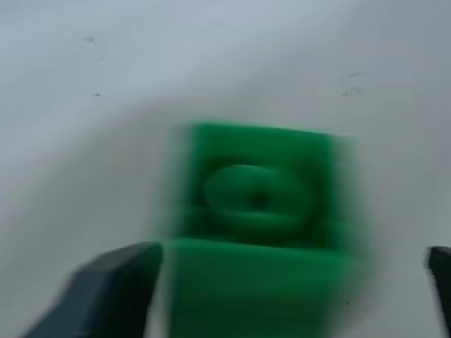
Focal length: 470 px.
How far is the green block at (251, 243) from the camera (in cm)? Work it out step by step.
Real span ~ 3.3 cm
Edge pixels: (175, 237), (347, 251)
Span in pixels = sqrt((347 - 175)**2 + (251 - 237)**2) = 173 px
Depth = focal length * real span / span in pixels = 470 * 3.3 / 173 = 9.0 cm
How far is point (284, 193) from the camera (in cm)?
10.2
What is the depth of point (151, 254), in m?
0.093
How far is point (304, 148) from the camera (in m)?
0.107
